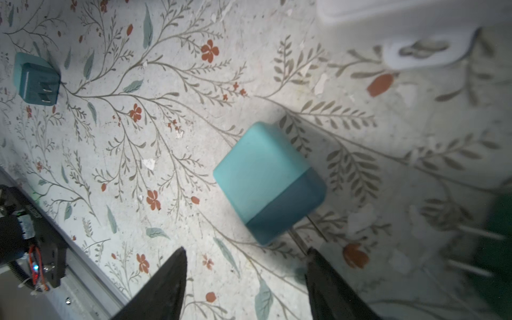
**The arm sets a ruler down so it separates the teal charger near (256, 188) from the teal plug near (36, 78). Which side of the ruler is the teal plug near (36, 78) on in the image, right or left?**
left

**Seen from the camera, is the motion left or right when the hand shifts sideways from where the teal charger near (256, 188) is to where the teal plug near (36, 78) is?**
left

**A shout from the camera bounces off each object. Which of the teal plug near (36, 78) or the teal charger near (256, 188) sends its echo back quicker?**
the teal charger

